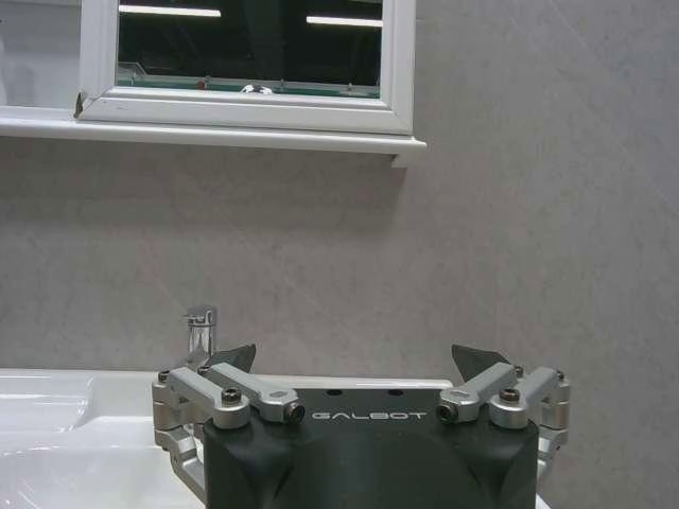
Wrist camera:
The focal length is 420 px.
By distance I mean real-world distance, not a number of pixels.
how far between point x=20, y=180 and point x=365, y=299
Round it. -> Around 61 centimeters.
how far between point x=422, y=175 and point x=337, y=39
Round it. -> Around 25 centimeters.
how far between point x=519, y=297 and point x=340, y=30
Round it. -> Around 52 centimeters.
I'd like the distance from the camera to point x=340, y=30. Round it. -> Maybe 61 centimeters.
